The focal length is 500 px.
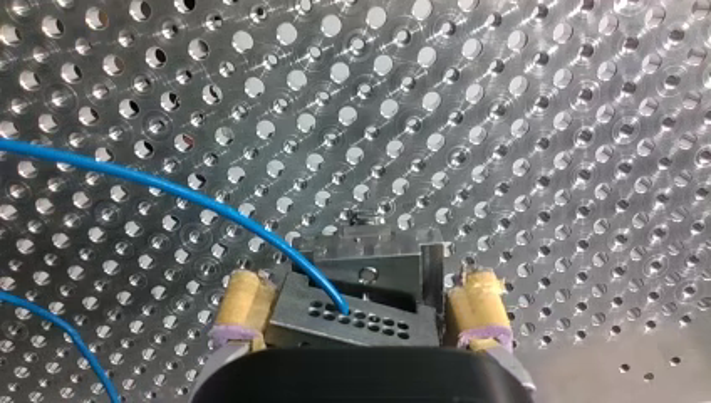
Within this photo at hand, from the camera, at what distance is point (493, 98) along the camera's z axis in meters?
0.237

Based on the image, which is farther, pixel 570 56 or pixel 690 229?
pixel 690 229

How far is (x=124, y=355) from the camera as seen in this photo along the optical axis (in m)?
0.295

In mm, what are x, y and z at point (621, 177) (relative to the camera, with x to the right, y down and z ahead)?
(132, -19, 254)

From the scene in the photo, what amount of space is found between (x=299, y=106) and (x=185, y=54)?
0.179 ft

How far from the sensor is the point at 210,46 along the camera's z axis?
0.225 m

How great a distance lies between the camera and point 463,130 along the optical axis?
243 mm

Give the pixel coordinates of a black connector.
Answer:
[352,311]

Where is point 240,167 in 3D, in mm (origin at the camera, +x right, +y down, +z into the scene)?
(-57, -24, 248)

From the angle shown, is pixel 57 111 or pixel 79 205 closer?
pixel 57 111

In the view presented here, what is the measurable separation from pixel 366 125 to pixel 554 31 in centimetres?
9.3

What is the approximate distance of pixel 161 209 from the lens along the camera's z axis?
0.257m

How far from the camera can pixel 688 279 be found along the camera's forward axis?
0.915 feet

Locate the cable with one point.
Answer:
[126,173]

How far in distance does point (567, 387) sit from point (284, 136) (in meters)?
0.227

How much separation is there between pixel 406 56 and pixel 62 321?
0.755 ft

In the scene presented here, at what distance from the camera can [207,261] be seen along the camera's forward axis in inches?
10.63

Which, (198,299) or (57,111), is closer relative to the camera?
(57,111)

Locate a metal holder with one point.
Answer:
[430,261]

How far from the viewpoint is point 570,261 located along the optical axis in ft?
0.896
